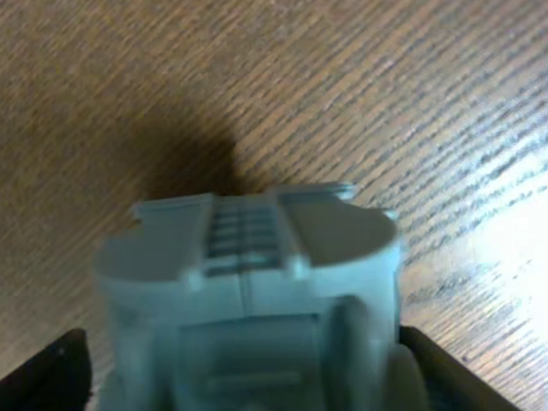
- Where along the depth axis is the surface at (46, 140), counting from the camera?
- 11.2 cm.
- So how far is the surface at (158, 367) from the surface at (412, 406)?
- 3.8 cm.
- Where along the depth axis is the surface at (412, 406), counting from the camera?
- 6.9 cm.
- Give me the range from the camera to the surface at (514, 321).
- 13.8 cm.
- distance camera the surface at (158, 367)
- 6.8 cm.
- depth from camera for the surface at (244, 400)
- 7.1 cm.
